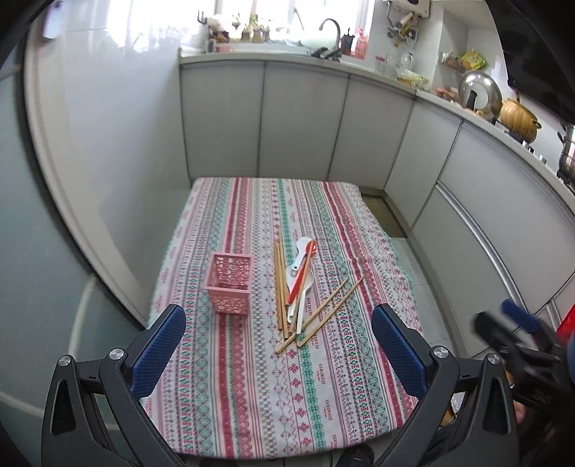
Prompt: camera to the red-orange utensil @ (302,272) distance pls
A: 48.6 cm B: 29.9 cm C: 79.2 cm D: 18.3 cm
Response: A: 48.6 cm

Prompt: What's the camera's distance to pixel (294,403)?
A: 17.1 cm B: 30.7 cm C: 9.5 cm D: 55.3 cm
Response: B: 30.7 cm

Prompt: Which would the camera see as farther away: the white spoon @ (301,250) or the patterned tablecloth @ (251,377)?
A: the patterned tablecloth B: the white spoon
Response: B: the white spoon

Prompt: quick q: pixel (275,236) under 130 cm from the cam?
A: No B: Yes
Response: B: Yes

